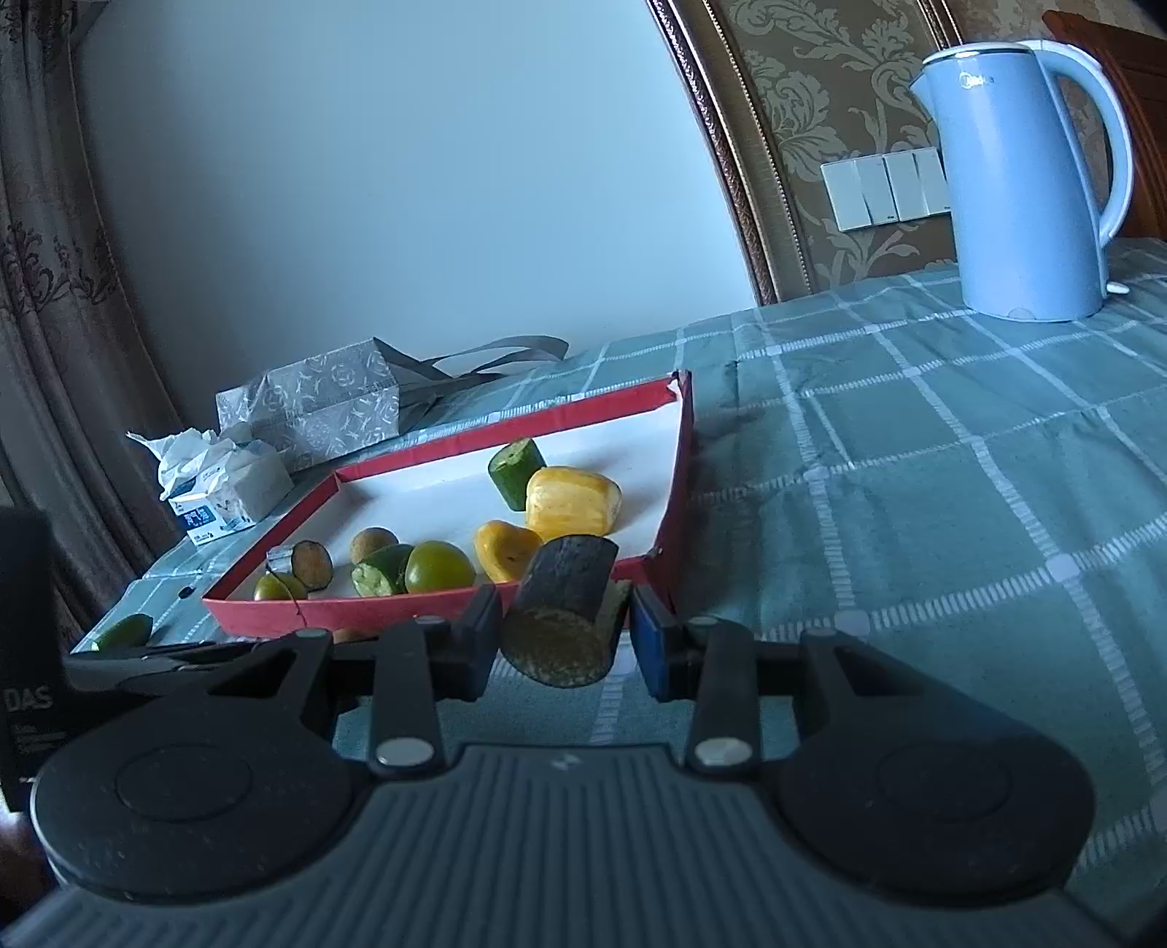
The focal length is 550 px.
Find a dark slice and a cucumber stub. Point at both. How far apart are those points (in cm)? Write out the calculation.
Dark slice: at (128, 633), depth ≈ 34.1 cm
Cucumber stub: at (520, 459), depth ≈ 31.7 cm
Difference across the image ≈ 38.3 cm
Depth difference = 34.1 - 31.7 = 2.4 cm
Total distance = sqrt(difference across the image^2 + depth difference^2) = sqrt(38.3^2 + 2.4^2) = 38.4 cm
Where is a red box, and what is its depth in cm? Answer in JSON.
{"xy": [427, 491], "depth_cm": 41.2}
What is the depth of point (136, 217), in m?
0.860
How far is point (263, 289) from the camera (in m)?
0.880
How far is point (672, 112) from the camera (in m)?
0.610
